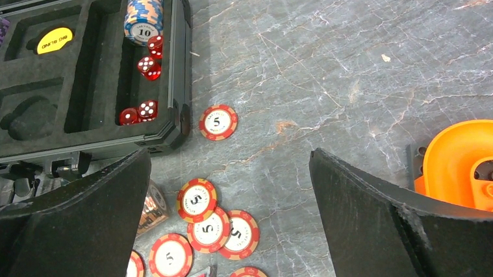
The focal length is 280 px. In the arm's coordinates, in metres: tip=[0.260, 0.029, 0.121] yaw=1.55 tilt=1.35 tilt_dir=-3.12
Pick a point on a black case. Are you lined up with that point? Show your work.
Black case: pixel (66, 89)
Spot straight below the gripper: (257, 196)
Error right in the image ≈ -0.180 m
Error up in the image ≈ 0.102 m
Image right, in the arm's axes = (cos(yaw), sin(yaw)) = (cos(1.55), sin(1.55)) = (0.021, 1.000)
Image up, in the arm's axes = (-sin(yaw), cos(yaw)) = (-1.000, 0.021)
Move = error right · image right + error up · image up = -0.180 · (0.021, 1.000) + 0.102 · (-1.000, 0.021) = (-0.106, -0.178) m
Goal = tip + move = (0.260, 0.029) + (-0.106, -0.178) = (0.154, -0.149) m
Distance to move = √((-0.106)² + (-0.178)²) = 0.207 m
Lined up (within 0.02 m)? 0.207 ≥ 0.02, so no
